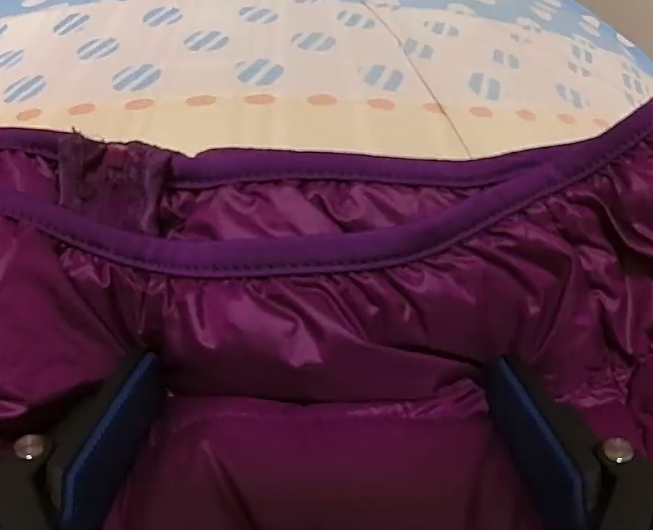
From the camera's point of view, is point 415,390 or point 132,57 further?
point 132,57

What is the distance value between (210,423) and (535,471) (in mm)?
72

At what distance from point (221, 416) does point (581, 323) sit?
4.17 inches

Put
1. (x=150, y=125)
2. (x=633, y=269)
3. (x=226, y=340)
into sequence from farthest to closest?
1. (x=150, y=125)
2. (x=633, y=269)
3. (x=226, y=340)

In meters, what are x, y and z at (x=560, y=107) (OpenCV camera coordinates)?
(0.158, -0.104, 0.255)

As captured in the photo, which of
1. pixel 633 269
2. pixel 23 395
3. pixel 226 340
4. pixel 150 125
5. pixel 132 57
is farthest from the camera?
pixel 132 57

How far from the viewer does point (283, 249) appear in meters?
0.104

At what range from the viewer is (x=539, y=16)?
0.381 m

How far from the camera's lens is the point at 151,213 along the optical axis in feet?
0.353

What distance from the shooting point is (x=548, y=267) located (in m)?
0.114

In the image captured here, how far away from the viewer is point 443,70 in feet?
0.855

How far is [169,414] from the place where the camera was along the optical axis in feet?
0.323

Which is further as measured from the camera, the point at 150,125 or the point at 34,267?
the point at 150,125

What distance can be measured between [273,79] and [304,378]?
0.182 meters

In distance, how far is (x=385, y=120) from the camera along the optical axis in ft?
0.713

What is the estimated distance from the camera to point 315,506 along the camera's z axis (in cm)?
8.2

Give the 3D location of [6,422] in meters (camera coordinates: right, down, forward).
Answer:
(-0.067, 0.034, 0.071)

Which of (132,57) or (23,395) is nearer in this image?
(23,395)

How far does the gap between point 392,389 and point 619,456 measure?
5.7cm

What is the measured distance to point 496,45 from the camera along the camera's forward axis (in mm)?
303

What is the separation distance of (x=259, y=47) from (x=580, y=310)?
0.759 ft

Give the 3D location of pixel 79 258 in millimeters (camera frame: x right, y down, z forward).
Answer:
(-60, -1, 95)

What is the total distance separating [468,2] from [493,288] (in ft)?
1.243
